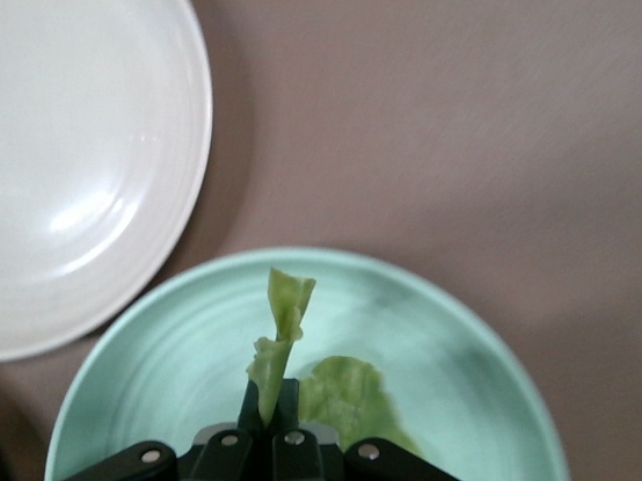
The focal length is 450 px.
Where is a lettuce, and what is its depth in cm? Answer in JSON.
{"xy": [283, 345], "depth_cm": 14.0}
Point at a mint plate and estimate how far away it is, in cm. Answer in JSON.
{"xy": [486, 363], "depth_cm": 16.6}
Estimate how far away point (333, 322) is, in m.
0.182
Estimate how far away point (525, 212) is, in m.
0.186
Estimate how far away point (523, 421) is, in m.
0.163
